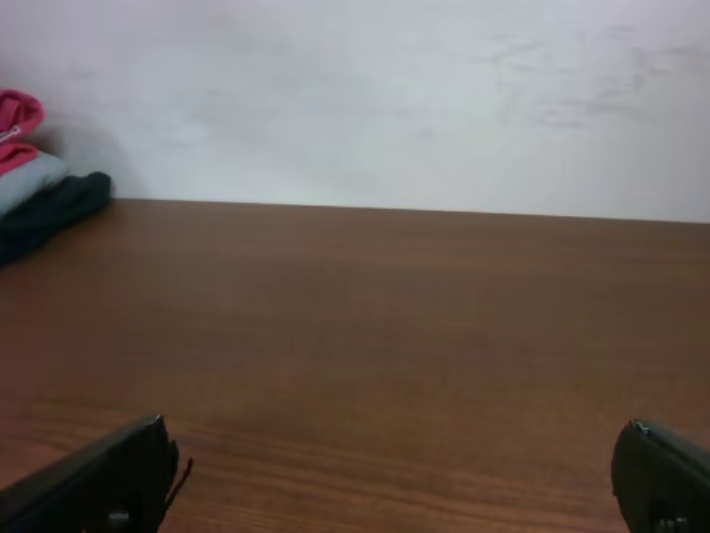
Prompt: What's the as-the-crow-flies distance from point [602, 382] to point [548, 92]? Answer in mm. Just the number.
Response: 336

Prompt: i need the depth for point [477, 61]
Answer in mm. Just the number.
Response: 522

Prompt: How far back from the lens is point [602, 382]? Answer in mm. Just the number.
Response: 333

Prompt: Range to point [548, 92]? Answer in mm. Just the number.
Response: 517

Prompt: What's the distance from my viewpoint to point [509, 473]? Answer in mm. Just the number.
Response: 277

